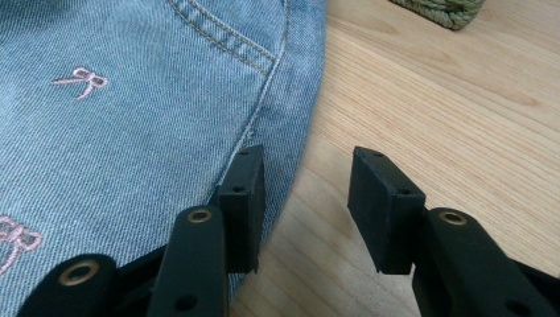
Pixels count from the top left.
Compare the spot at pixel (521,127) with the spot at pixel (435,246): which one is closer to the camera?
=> the spot at pixel (435,246)
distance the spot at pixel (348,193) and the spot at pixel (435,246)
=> about 0.056 m
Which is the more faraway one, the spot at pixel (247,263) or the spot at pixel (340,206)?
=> the spot at pixel (340,206)
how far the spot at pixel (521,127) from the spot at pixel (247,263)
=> about 0.153 m
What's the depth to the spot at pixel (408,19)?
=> about 0.177 m
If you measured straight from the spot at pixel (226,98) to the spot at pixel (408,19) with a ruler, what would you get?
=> about 0.134 m
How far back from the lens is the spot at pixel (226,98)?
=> about 0.116 m
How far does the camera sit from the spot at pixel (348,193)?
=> about 0.117 m
